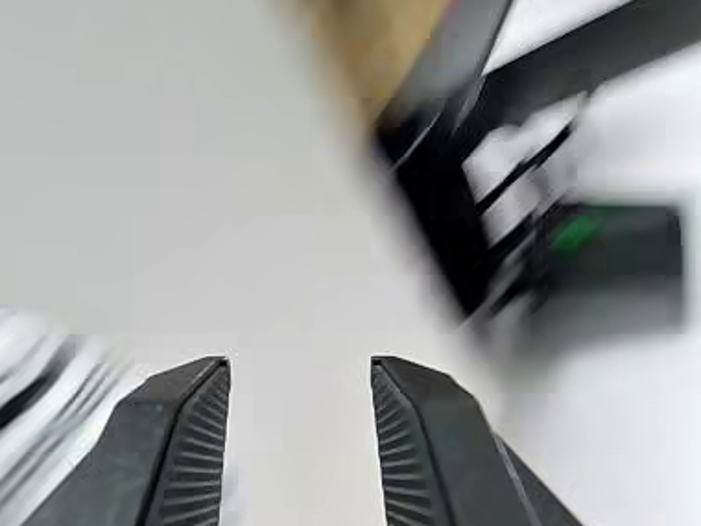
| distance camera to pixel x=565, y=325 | 84 cm. |
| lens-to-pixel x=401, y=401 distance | 8 cm. |
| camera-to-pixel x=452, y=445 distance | 7 cm. |
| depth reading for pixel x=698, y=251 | 86 cm. |
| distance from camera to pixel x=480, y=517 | 6 cm. |
